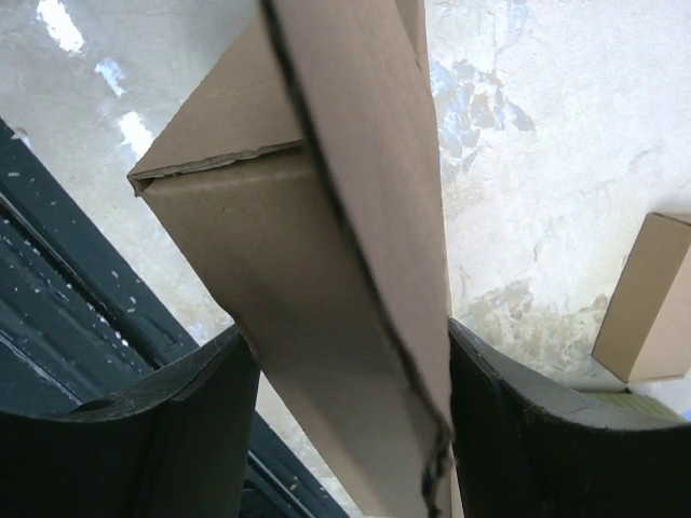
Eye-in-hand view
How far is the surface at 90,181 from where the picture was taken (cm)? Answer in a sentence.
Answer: In camera coordinates, the surface at 90,181 has a depth of 28.6 cm.
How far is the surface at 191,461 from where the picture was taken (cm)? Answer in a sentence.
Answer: In camera coordinates, the surface at 191,461 has a depth of 7.4 cm.
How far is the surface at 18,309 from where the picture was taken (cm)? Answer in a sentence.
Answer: In camera coordinates, the surface at 18,309 has a depth of 30.3 cm.
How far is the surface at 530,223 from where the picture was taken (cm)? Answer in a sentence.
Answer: In camera coordinates, the surface at 530,223 has a depth of 39.9 cm.
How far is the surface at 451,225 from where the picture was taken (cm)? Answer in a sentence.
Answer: In camera coordinates, the surface at 451,225 has a depth of 37.7 cm.
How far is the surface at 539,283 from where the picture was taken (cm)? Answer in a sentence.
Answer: In camera coordinates, the surface at 539,283 has a depth of 43.4 cm.
